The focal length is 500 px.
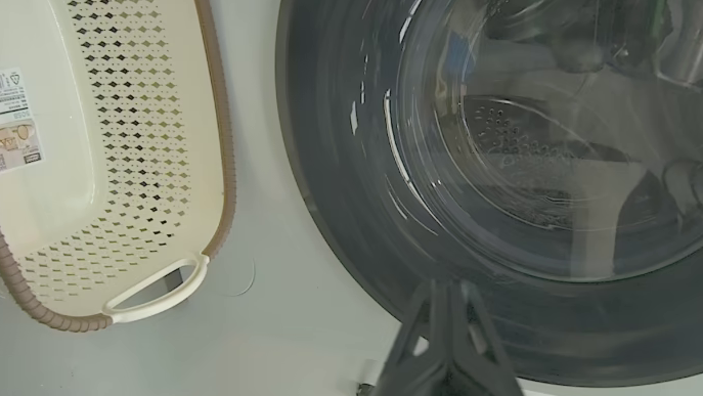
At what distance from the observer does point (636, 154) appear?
0.373 m

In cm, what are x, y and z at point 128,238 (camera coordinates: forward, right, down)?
(51.7, -20.9, 4.0)

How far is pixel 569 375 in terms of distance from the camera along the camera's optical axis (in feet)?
1.349

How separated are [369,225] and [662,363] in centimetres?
27.5

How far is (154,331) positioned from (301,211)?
0.999 ft

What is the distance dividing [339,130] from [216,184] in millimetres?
154

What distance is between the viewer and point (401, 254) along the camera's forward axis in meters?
0.447

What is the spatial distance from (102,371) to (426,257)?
0.403 meters

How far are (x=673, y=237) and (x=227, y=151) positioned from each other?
0.406 metres

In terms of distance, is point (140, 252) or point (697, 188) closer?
point (697, 188)

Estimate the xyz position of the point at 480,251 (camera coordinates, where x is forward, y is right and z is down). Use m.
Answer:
(0.456, 0.120, 0.050)

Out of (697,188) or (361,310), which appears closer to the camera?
(697,188)

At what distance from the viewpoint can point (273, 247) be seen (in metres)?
0.527

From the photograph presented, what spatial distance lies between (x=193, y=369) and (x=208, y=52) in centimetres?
48.2

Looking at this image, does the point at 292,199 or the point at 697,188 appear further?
the point at 292,199

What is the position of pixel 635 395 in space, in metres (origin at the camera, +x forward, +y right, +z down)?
(0.426, 0.266, 0.187)

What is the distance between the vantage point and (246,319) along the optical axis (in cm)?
58.3

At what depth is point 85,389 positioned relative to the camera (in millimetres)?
585

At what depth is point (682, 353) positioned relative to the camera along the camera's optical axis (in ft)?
1.190

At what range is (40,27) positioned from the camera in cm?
47.9

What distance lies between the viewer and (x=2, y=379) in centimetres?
50.3
